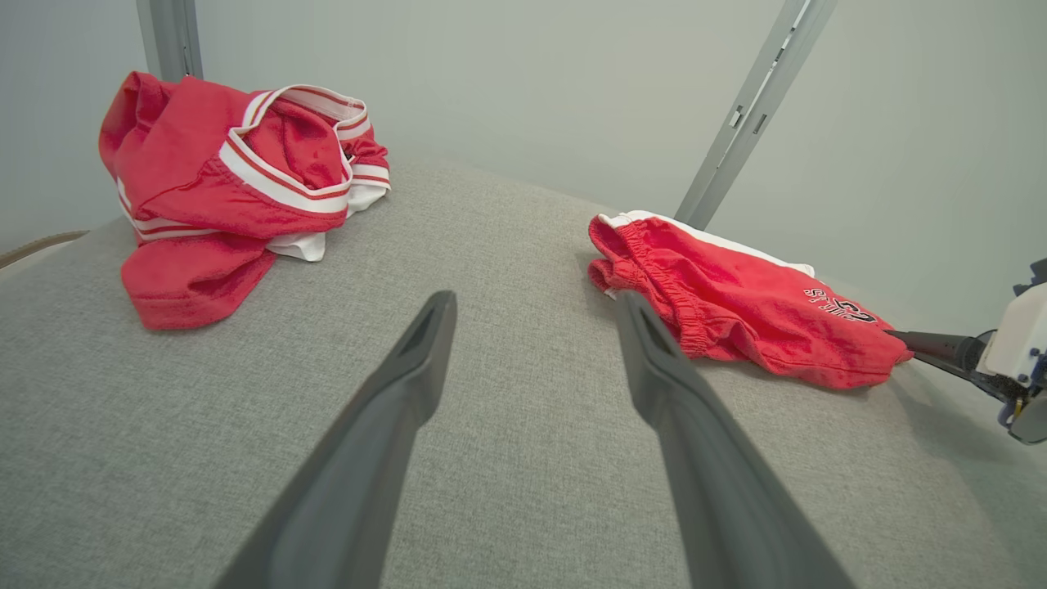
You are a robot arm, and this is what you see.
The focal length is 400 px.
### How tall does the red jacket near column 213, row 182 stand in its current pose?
6.4 centimeters

